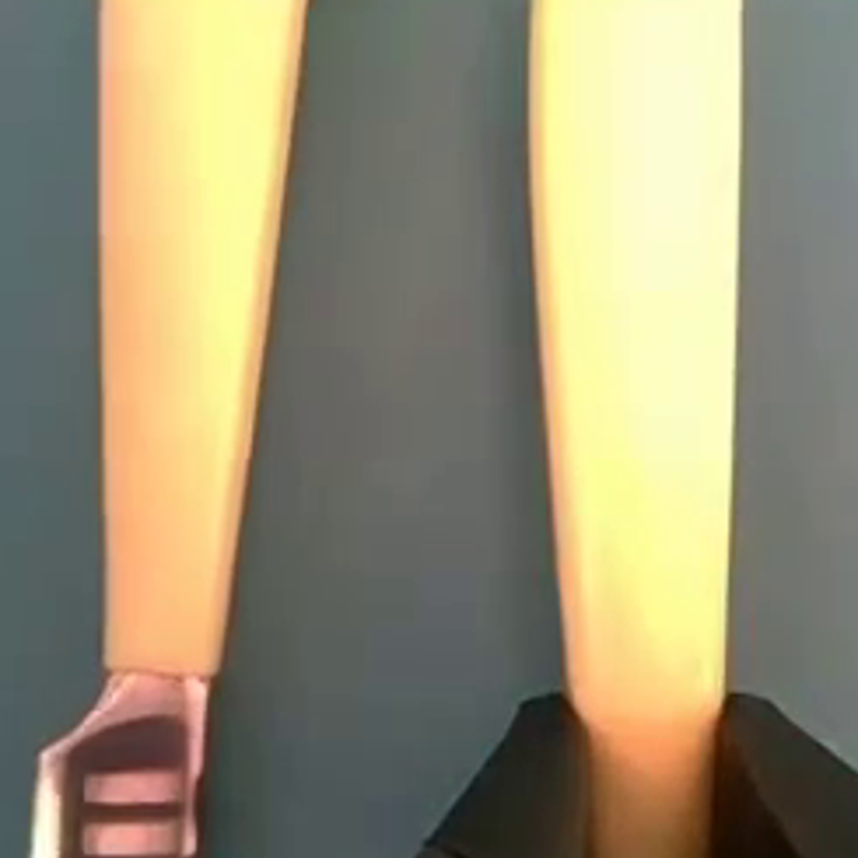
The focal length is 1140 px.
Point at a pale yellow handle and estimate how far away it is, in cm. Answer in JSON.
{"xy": [639, 12], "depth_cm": 9.0}
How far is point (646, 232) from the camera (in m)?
0.09
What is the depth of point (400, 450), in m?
0.11
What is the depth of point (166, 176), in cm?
10.2
